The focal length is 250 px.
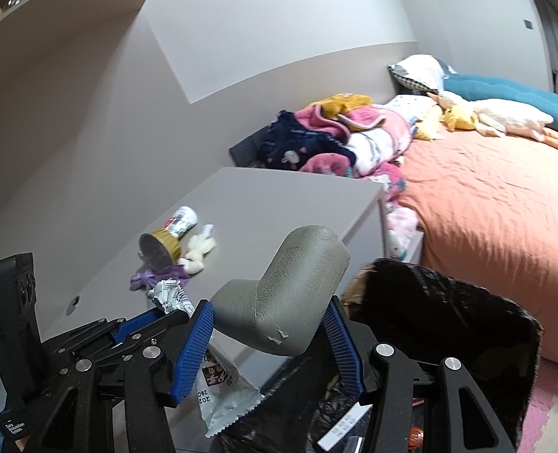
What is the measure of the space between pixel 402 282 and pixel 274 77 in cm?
76.7

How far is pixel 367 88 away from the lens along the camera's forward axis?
115.8 cm

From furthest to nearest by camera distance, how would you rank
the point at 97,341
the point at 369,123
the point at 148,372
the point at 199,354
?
the point at 369,123 > the point at 97,341 > the point at 199,354 > the point at 148,372

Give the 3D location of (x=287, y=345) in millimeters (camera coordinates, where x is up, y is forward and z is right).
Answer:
(-50, 94, 4)

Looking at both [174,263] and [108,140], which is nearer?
[174,263]

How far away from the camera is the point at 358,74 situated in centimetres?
107.8

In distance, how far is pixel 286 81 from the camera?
788 millimetres

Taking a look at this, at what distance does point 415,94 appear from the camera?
132.3 centimetres

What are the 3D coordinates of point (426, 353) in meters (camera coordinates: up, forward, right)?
(-0.232, 0.351, 0.282)

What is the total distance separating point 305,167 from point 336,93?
2.158 ft

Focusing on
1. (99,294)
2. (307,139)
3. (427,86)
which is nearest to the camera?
(99,294)

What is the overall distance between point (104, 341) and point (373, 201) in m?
0.38

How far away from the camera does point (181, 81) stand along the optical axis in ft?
1.80

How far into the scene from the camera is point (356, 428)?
0.31m

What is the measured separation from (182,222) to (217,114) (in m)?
0.38

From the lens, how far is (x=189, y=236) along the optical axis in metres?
0.46

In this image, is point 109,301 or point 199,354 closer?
point 199,354

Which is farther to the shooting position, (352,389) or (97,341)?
(97,341)

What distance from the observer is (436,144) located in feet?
3.05

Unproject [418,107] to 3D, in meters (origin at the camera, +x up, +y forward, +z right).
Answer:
(0.694, 1.109, 0.802)

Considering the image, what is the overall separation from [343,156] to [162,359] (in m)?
0.59

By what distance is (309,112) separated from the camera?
677 mm

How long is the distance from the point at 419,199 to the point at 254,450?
78.6 cm
